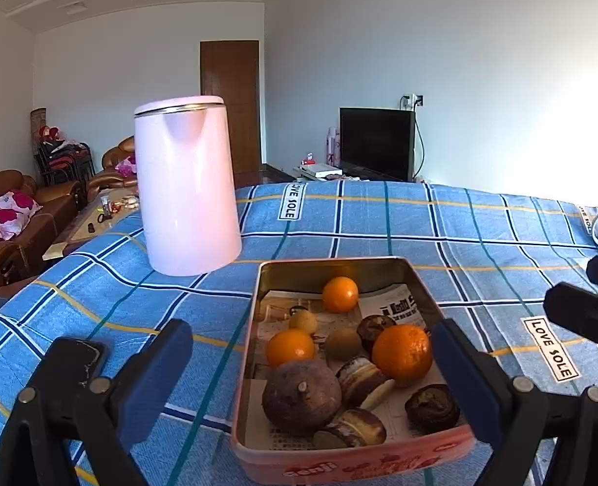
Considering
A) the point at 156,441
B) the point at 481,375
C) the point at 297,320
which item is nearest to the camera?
the point at 481,375

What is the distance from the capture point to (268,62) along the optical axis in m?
3.707

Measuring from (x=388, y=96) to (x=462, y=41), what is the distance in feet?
2.401

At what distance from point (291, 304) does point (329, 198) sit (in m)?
0.241

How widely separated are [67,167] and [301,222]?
3.683 meters

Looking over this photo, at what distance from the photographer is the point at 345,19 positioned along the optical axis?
1.994 meters

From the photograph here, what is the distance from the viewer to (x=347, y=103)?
230.2 cm

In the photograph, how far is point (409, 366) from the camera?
183 millimetres

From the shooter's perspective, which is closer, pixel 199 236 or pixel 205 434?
pixel 205 434

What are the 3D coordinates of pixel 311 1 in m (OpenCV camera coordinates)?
(0.107, -2.501, 2.353)

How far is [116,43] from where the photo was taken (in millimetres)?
2795

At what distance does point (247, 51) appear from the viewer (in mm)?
3706

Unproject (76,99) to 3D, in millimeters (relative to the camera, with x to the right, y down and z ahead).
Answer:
(-3024, -1905, 2848)

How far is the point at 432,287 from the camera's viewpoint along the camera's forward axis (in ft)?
1.038

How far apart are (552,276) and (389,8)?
2.088 m

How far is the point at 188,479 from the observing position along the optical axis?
131 mm

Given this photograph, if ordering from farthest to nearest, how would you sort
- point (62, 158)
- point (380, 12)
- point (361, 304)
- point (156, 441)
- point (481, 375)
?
1. point (62, 158)
2. point (380, 12)
3. point (361, 304)
4. point (156, 441)
5. point (481, 375)

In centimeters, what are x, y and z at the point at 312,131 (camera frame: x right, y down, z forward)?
(13.6, -117.0, 298.9)

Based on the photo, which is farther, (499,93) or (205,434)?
(499,93)

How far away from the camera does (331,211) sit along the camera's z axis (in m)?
0.472

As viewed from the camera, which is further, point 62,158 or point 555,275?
point 62,158

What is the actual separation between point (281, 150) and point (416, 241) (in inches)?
145.84

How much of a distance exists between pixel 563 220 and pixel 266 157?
4.411 metres
